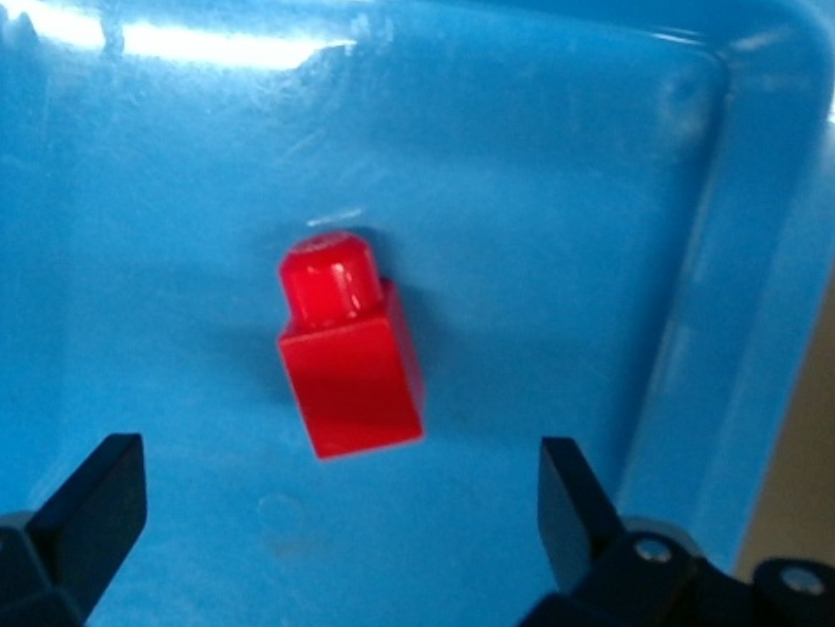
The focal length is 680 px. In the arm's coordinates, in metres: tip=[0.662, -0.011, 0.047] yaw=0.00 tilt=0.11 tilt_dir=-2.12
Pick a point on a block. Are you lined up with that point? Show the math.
Block: pixel (345, 351)
Spot straight below the gripper: (351, 430)
Offset right in the image ~ 0.000 m
Offset up in the image ~ 0.024 m
Image right, in the arm's axes = (cos(yaw), sin(yaw)) = (cos(0.00), sin(0.00)) = (1.000, 0.000)
Image up, in the arm's axes = (-sin(yaw), cos(yaw)) = (0.000, 1.000)
Move = offset right * image right + offset up * image up = 0.000 * (1.000, 0.000) + 0.024 * (0.000, 1.000) = (0.000, 0.024) m
New position = tip + move = (0.662, -0.011) + (0.000, 0.024) = (0.662, 0.013) m
Distance to move = sqrt(0.000**2 + 0.024**2) = 0.024 m
Lined up (within 0.02 m)? 0.024 >= 0.02, so no
